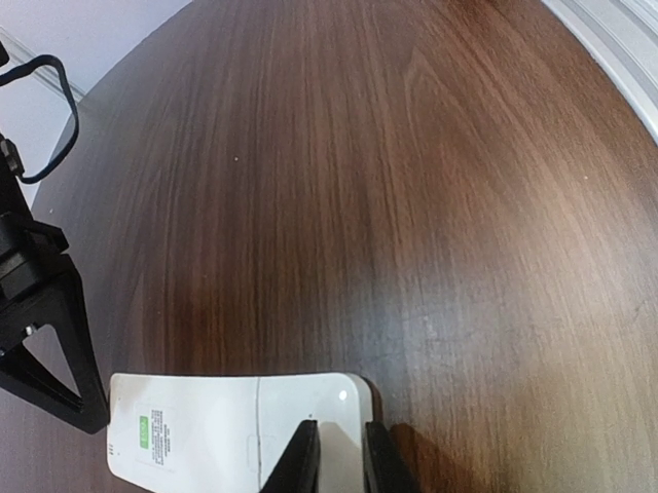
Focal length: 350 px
Quick one: lateral offset from the jaws to the small green label at <142, 418>?
(A) right: 8.7cm
(B) left: 8.7cm
(B) left: 8.7cm
How far must the jaws travel forward to reach the level of the small green label at <142, 418>?
2.0cm
In the eye-in-hand camera, how far vertically is the small green label at <142, 418> from the gripper's approach line?
(A) up: 2.9cm
(B) down: 2.9cm
(B) down: 2.9cm
